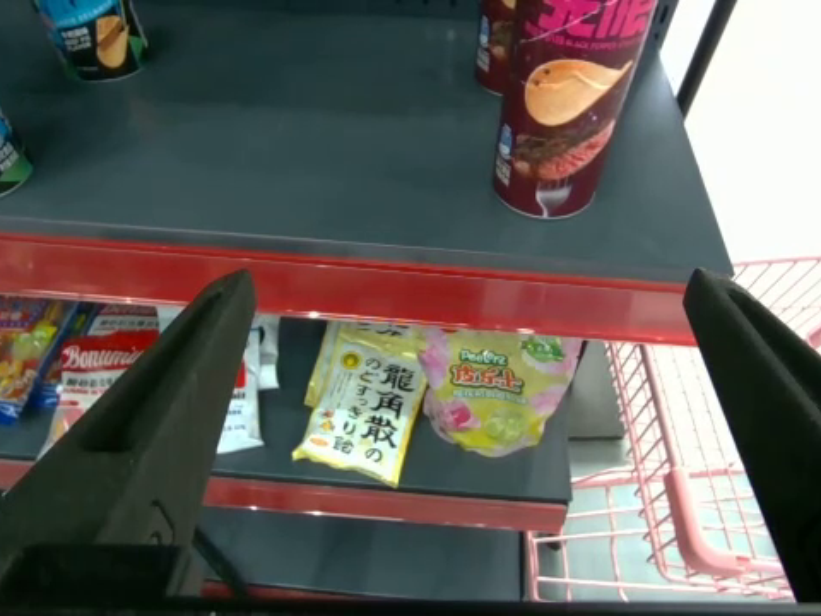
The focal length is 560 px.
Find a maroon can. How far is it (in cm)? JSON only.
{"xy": [580, 35], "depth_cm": 25.5}
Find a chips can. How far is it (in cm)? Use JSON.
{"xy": [93, 26], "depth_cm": 40.2}
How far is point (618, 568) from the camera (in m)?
1.06
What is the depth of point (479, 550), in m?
1.01
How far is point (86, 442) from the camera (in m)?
0.08
